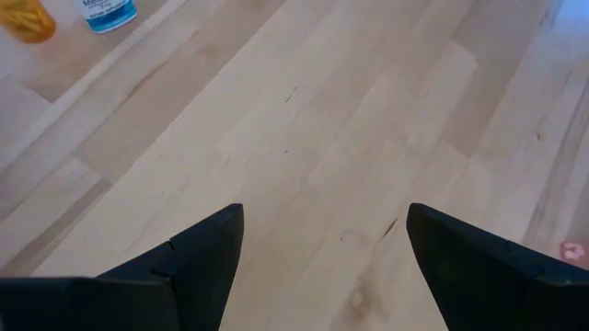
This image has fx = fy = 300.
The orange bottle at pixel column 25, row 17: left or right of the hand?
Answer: The answer is left.
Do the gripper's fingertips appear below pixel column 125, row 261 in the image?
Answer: No.
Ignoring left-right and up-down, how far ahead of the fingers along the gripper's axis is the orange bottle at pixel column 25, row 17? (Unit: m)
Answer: Approx. 0.194 m.
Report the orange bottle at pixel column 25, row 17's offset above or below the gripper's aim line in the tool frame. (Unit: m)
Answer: Shift 0.091 m up.
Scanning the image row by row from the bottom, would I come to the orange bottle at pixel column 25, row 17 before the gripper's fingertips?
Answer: No.
